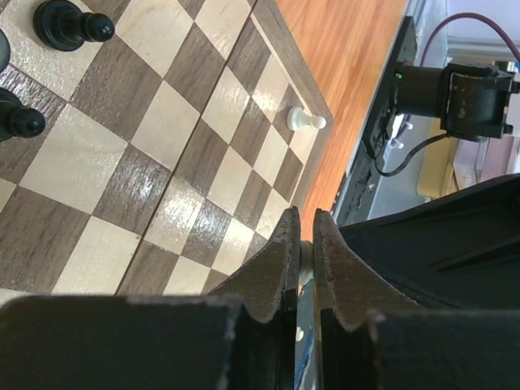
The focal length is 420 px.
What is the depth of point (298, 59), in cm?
27.3
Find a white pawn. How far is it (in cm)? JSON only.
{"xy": [299, 119], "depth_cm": 27.6}
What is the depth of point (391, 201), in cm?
66.4
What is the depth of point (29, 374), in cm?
3.0
